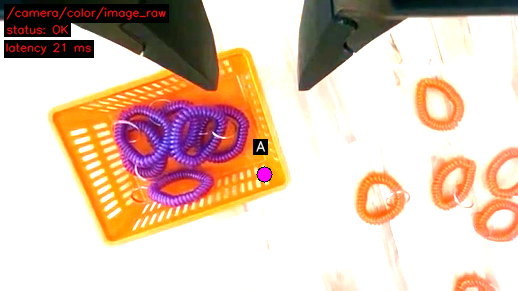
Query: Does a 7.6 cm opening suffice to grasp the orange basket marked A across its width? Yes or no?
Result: No
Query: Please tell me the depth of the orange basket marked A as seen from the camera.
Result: Approximately 25.6 cm
